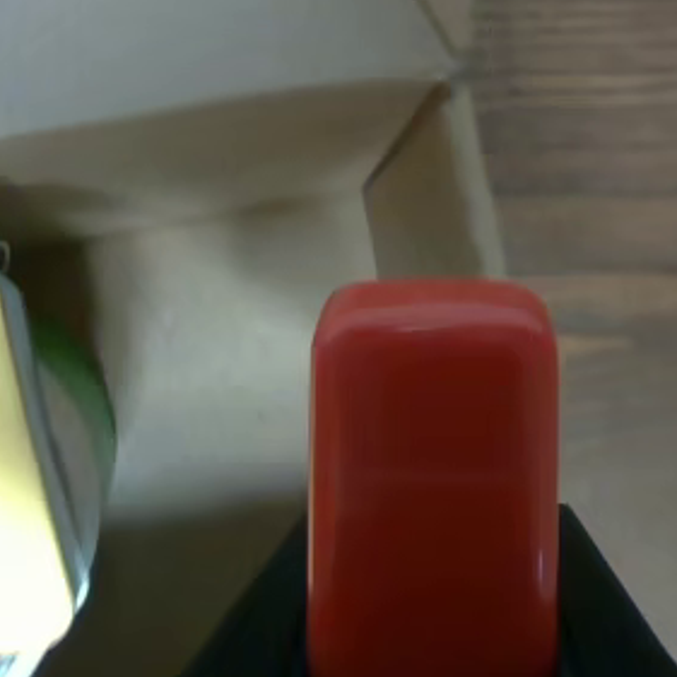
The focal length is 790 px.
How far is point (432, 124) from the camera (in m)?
0.15
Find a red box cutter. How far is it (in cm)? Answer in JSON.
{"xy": [430, 605], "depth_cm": 6.6}
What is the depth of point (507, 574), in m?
0.07
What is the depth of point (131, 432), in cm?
21.7
